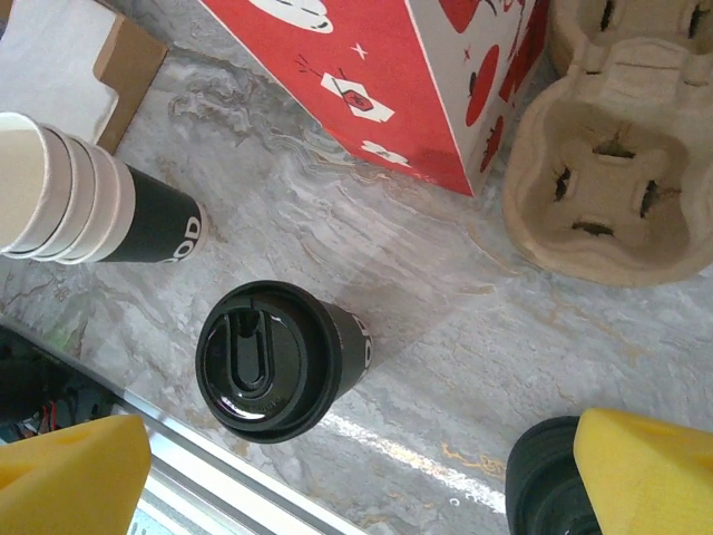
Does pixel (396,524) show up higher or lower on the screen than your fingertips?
In the picture, pixel (396,524) appears lower than the fingertips.
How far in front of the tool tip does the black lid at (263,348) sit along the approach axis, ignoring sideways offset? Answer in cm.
11.7cm along the approach axis.
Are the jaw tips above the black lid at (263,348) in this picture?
No.
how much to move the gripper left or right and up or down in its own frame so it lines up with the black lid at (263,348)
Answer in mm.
You'd move 50mm to the left and 62mm down.
